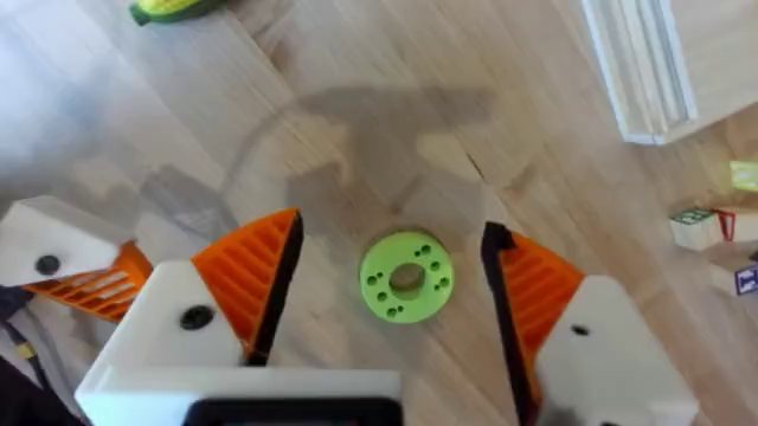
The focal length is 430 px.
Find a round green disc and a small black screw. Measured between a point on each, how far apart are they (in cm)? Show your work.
Round green disc: at (404, 305), depth ≈ 40.8 cm
Small black screw: at (196, 318), depth ≈ 15.9 cm
Offset in the image plane ≈ 10.2 cm
Depth offset = 40.8 - 15.9 = 24.9 cm
Straight-line distance = sqrt(offset in the image plane^2 + depth offset^2) = sqrt(10.2^2 + 24.9^2) = 26.9 cm
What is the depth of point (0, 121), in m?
0.355
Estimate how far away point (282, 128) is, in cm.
38.0
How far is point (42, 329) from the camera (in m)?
0.395
